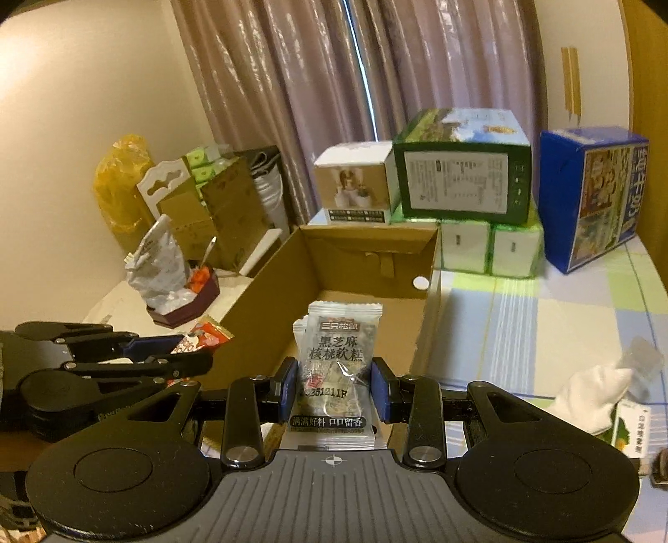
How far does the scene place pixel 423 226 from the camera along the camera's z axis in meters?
0.475

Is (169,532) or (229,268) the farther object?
(229,268)

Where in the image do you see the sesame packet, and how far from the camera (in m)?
[338,368], 0.133 m

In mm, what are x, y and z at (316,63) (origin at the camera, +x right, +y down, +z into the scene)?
(-78, -1104, 1239)

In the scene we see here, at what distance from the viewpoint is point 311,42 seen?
1163 millimetres

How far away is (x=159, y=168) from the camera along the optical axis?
50.45 inches

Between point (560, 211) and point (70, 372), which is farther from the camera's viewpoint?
point (560, 211)

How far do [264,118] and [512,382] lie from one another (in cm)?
171.3

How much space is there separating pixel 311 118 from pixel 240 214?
64.1cm

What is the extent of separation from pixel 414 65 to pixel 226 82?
1.079 metres

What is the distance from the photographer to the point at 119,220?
49.80 inches

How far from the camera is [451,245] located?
483mm

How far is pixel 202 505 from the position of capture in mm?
41

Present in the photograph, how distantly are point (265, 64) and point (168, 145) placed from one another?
0.755 m

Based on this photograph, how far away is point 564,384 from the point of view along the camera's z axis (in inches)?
11.96

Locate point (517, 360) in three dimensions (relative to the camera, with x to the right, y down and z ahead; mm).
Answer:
(243, 94, 354)

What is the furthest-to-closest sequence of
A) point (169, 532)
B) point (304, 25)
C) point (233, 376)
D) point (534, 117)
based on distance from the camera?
point (304, 25) → point (534, 117) → point (233, 376) → point (169, 532)

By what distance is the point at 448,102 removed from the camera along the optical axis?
1.145 meters
